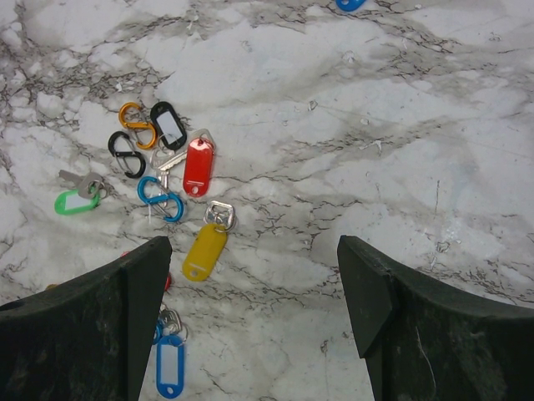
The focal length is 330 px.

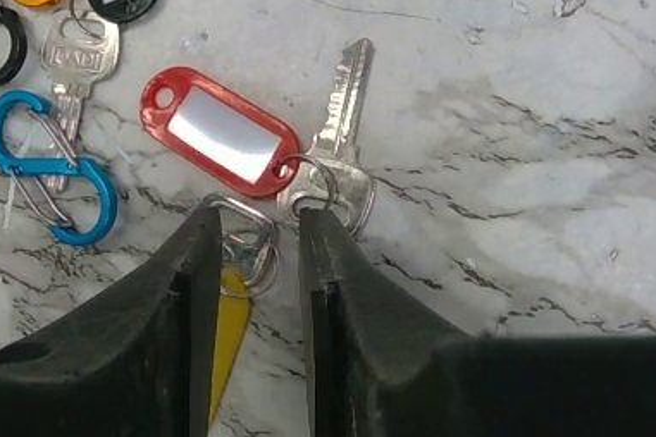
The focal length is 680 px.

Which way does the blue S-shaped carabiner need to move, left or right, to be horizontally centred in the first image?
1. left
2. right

2. right

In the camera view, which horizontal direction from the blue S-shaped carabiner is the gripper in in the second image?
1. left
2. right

2. right

